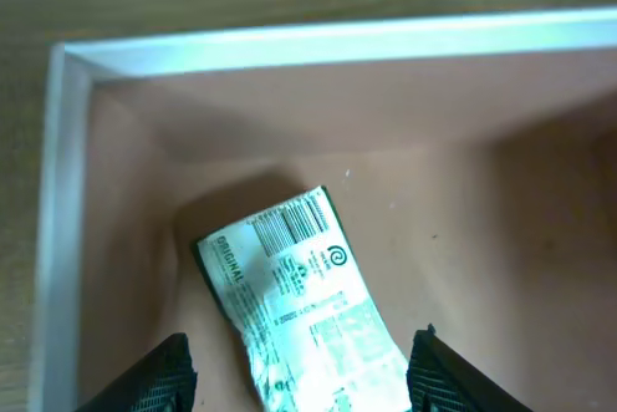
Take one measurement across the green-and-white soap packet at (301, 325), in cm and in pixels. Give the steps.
True span ≈ 4.8 cm
Opposite edges: (245, 349), (371, 297)
Span in pixels = √((371 − 245)² + (349 − 297)²) = 136 px
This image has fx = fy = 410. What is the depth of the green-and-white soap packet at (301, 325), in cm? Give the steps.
Depth = focal length × true span ÷ span in pixels = 410 × 4.8 ÷ 136 = 14.5 cm
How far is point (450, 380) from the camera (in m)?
0.07
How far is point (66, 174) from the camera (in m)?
0.10
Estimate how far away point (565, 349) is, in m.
0.17
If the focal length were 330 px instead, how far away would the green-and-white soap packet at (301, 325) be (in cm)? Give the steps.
Depth = focal length × true span ÷ span in pixels = 330 × 4.8 ÷ 136 = 11.6 cm
